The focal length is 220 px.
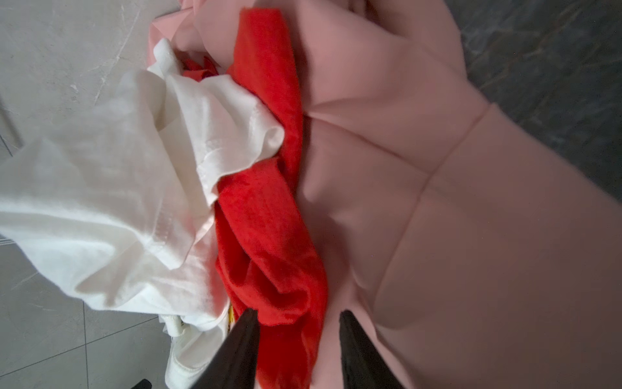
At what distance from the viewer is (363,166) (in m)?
0.080

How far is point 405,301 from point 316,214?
4.4 centimetres

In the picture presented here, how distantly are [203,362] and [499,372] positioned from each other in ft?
0.736

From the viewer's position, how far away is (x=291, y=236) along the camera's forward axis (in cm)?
9.8

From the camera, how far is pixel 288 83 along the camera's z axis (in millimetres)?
88

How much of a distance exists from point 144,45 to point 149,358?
0.712 meters

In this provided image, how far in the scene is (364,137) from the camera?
0.262 ft

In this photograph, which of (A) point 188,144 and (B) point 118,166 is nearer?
(B) point 118,166

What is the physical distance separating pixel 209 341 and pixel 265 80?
22.8cm

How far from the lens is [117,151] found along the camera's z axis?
10.5cm

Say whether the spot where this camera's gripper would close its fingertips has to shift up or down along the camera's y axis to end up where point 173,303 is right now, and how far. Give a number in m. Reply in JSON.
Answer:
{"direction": "down", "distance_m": 0.027}

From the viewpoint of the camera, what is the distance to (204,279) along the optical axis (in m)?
0.170

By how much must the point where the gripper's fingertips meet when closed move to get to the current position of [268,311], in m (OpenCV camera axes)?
(-0.014, 0.006, 0.017)

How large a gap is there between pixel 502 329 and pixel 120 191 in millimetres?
151

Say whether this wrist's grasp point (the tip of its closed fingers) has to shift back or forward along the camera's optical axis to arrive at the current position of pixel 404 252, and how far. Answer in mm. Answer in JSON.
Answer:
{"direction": "back", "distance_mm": 20}

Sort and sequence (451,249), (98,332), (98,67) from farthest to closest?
(98,332), (98,67), (451,249)

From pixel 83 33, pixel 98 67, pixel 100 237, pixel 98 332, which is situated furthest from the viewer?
pixel 98 332

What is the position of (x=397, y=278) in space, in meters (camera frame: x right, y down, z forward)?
(0.035, 0.028, 0.077)

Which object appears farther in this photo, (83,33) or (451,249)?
(83,33)

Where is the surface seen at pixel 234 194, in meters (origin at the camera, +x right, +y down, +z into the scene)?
(-0.033, 0.000, 0.112)

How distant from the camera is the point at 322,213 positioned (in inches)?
3.65

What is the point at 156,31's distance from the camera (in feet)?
0.757

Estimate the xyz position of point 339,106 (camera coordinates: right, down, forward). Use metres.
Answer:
(0.016, -0.032, 0.086)

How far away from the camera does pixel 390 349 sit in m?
0.084

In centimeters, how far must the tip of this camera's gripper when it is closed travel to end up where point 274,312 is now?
2.1

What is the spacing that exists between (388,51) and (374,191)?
4.3cm

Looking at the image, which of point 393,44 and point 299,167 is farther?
point 299,167
